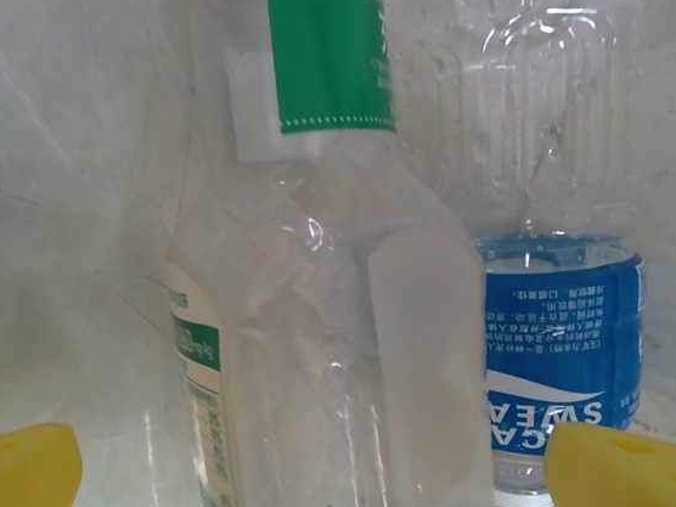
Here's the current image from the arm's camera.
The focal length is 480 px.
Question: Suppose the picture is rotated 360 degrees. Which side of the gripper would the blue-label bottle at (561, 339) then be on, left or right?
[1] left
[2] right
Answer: 2

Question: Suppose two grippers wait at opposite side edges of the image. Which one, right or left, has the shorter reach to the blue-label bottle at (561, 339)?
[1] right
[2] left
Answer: 1

